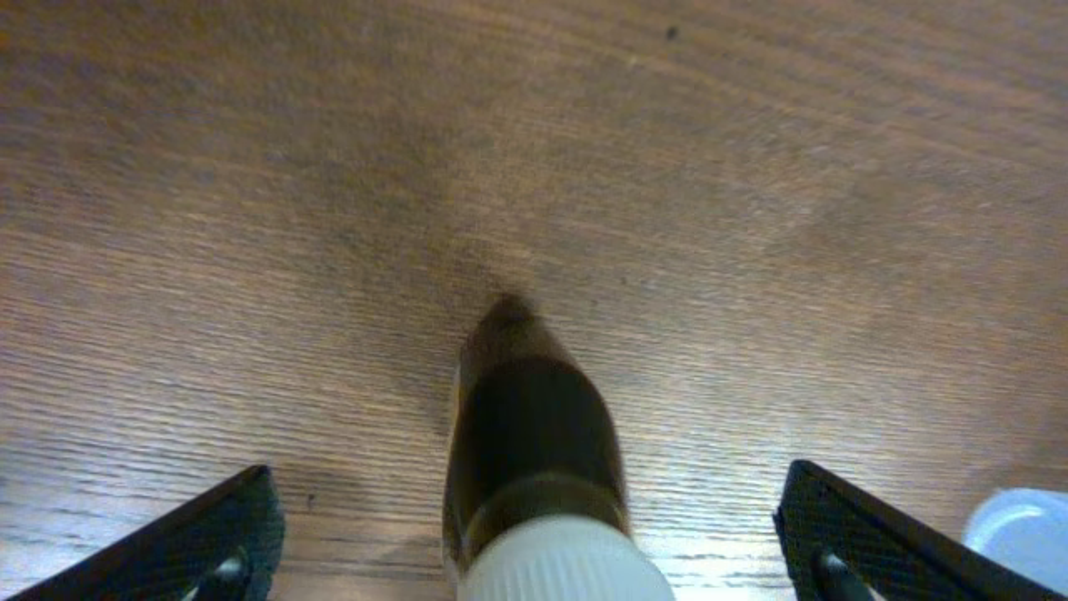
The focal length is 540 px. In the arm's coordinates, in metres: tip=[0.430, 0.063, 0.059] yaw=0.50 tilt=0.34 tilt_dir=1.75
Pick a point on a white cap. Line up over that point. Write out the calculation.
White cap: at (561, 558)
Where the gripper would land: (507, 381)
Offset right in the image ≈ 0.000 m
Offset up in the image ≈ 0.009 m (as if seen from straight overhead; perspective puts the point's pixel below the landing spot)
Image right, in the arm's axes = (cos(yaw), sin(yaw)) = (cos(0.50), sin(0.50)) = (0.878, 0.479)
Image up, in the arm's axes = (-sin(yaw), cos(yaw)) = (-0.479, 0.878)
Move = offset right * image right + offset up * image up = 0.000 * (0.878, 0.479) + 0.009 * (-0.479, 0.878) = (-0.004, 0.008) m
New position = tip + move = (0.430, 0.063) + (-0.004, 0.008) = (0.426, 0.071) m
Length of the move = sqrt((-0.004)^2 + 0.008^2) = 0.009 m
Lined up already (within 0.02 m)? 0.009 < 0.02, so yes
